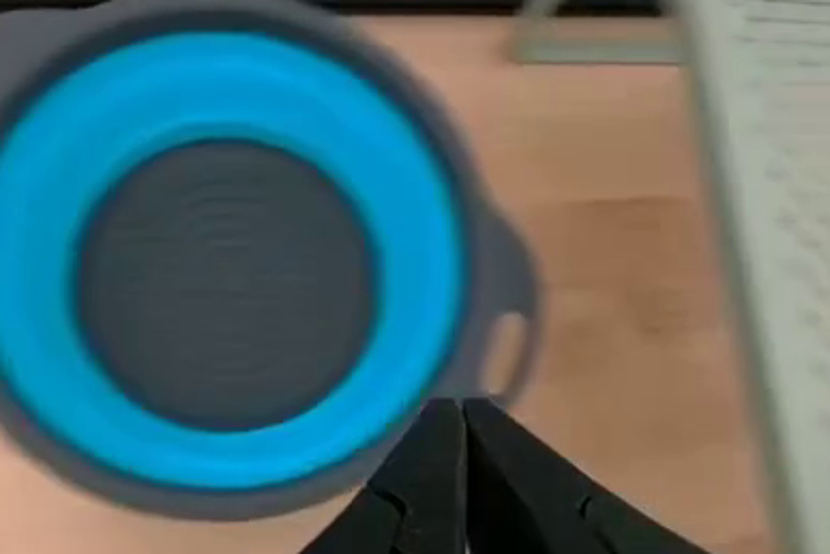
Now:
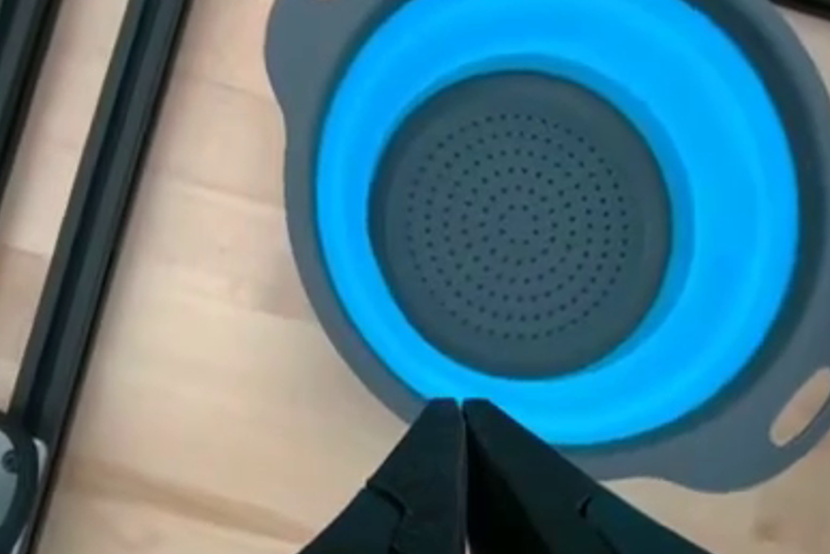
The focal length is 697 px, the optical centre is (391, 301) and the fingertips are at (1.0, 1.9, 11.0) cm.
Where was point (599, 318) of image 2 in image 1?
[340, 335]
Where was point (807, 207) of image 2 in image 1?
[446, 180]
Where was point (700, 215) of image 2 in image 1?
[378, 215]
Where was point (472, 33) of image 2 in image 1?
[110, 128]
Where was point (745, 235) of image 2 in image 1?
[415, 220]
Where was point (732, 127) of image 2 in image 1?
[368, 132]
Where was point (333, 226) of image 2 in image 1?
[27, 355]
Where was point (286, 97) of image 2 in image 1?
out of view
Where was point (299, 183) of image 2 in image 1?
out of view
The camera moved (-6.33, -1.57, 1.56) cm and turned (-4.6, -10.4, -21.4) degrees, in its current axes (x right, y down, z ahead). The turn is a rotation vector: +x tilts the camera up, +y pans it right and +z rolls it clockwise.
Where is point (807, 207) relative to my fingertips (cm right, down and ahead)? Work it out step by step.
In image 1: (446, 180)
Lens distortion: small
Corrected for the turn = (446, 180) rotated by (4.6, 10.4, 21.4) degrees = (630, 171)
Disparity in x = 630 - 807 = -177 px
Pixels from centre = 630 - 391 = 239 px
Depth = (focal length * move right - pixels from centre * move ahead) / disparity = (697 * (-6.33) - 239 * 1.56) / (-177) = (-4412.01 - 372.84) / (-177) = -4784.85 / (-177) = 27.0 cm
Right of the camera ≈ 16.3 cm
Down from the camera ≈ -3.7 cm
Offset = (right, down, depth) - fingertips = (16.3, -3.7, 27.0) - (1.0, 1.9, 11.0) = (15.3, -5.6, 16.0) cm
Between the fingers? no
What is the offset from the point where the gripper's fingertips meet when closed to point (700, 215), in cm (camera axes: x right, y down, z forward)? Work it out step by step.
In image 1: (378, 215)
Lens distortion: small
Corrected for the turn = (378, 215) rotated by (4.6, 10.4, 21.4) degrees = (547, 182)
Disparity in x = 547 - 700 = -153 px
Pixels from centre = 547 - 391 = 156 px
Depth = (focal length * move right - pixels from centre * move ahead) / disparity = (697 * (-6.33) - 156 * 1.56) / (-153) = (-4412.01 - 243.36) / (-153) = -4655.37 / (-153) = 30.4 cm
Right of the camera = (x - centre x) * depth / focal length = (700 - 391) * 30.4 / 697 = 13.5 cm
Down from the camera = (y - centre y) * depth / focal length = (215 - 301) * 30.4 / 697 = -3.8 cm
Offset = (right, down, depth) - fingertips = (13.5, -3.8, 30.4) - (1.0, 1.9, 11.0) = (12.5, -5.7, 19.4) cm
Between the fingers? no
